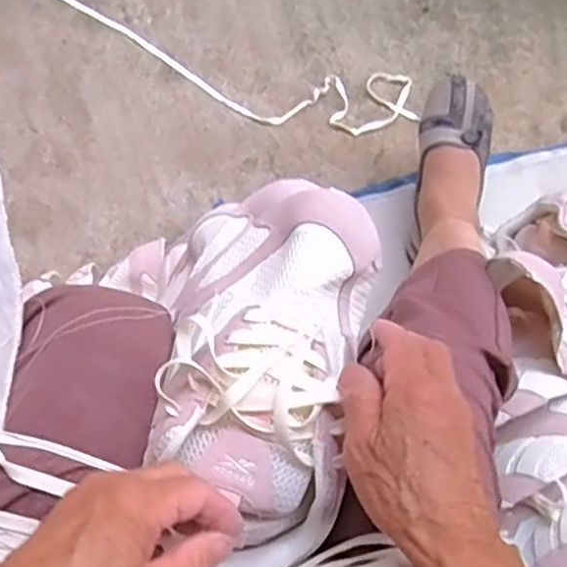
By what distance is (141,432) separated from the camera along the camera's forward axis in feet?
1.287

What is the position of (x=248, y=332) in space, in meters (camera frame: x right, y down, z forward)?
(-0.021, 0.029, 0.390)

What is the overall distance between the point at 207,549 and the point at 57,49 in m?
0.838

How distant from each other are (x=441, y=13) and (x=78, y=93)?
0.550 meters

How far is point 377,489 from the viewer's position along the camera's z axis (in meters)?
0.322

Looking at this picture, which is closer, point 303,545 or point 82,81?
point 303,545

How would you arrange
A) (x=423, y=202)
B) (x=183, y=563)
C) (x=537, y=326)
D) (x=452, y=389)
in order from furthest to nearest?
(x=423, y=202) > (x=537, y=326) > (x=452, y=389) > (x=183, y=563)

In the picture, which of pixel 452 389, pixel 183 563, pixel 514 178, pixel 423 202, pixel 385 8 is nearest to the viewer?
pixel 183 563

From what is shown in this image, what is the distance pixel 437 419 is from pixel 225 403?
0.113m

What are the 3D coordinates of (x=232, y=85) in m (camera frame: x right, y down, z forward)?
(-0.072, -0.281, 0.941)

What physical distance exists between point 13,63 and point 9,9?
0.337 ft

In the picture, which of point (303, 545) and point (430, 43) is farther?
point (430, 43)

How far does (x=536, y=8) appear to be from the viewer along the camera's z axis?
1025 millimetres

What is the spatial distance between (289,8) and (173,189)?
346 millimetres

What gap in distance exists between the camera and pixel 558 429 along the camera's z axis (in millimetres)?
625

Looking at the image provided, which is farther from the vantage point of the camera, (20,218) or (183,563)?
(20,218)

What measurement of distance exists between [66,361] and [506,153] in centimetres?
72.9

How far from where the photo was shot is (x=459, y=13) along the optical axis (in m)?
1.012

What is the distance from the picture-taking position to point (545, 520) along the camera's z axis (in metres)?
0.607

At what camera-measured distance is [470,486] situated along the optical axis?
32.2cm

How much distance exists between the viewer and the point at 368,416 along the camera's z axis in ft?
1.130

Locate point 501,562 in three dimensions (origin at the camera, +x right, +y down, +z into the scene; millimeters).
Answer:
(98, 126, 303)

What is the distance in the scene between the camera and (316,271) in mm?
404
